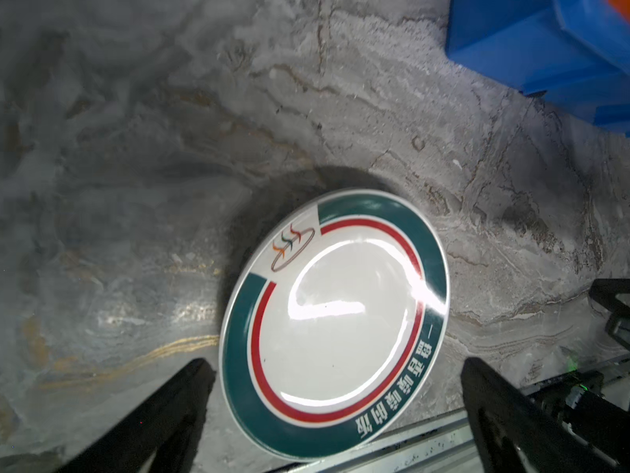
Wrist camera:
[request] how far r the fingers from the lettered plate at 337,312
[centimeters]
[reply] 10.1 centimeters.
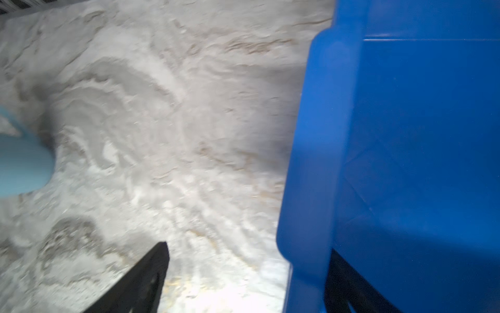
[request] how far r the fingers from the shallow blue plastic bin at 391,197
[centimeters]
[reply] 12.2 centimeters.
